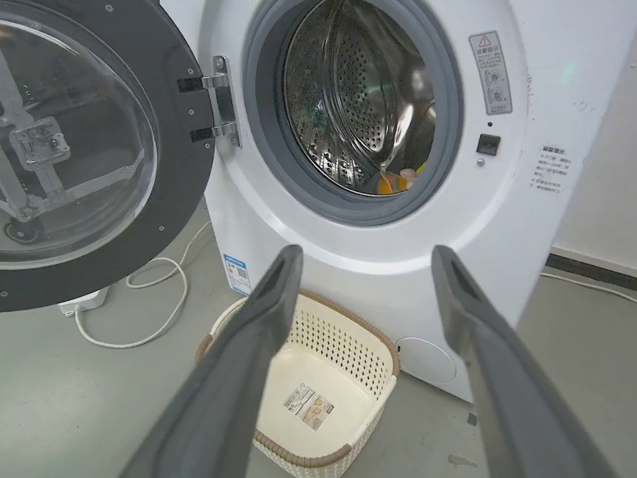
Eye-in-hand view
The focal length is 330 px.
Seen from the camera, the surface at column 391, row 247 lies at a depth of 0.496 meters.
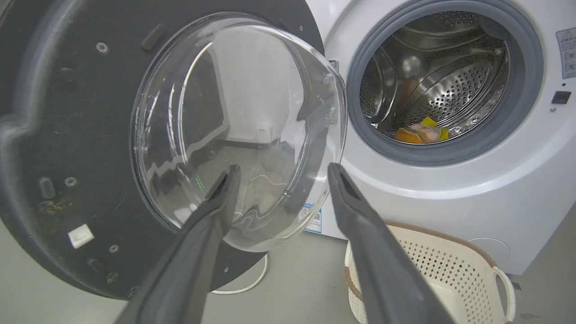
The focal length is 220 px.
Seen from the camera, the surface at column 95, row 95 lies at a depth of 0.166 meters.
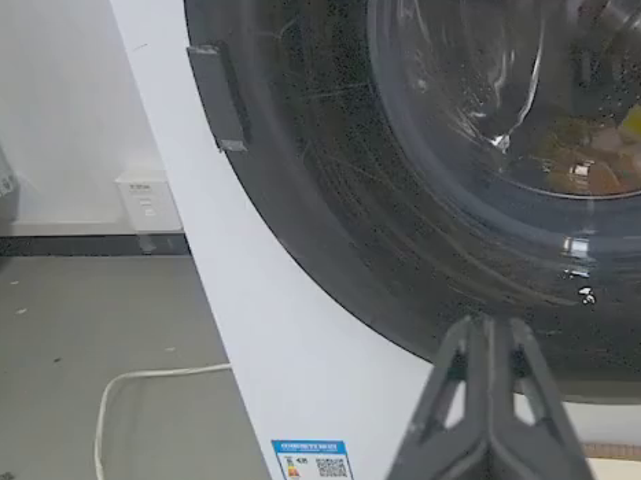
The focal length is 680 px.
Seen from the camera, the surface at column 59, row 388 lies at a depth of 1.006 meters.
